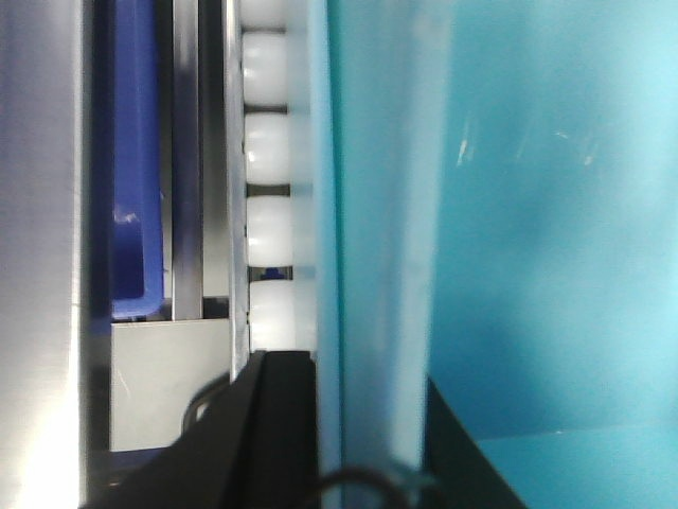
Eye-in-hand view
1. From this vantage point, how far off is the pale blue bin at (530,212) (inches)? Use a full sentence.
The distance from the camera to the pale blue bin at (530,212) is 7.9 inches.
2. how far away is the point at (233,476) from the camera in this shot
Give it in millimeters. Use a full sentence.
The distance from the camera to the point at (233,476) is 67 millimeters.
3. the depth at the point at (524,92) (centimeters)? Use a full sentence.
From where the picture was taken, the point at (524,92) is about 19.8 centimeters away.
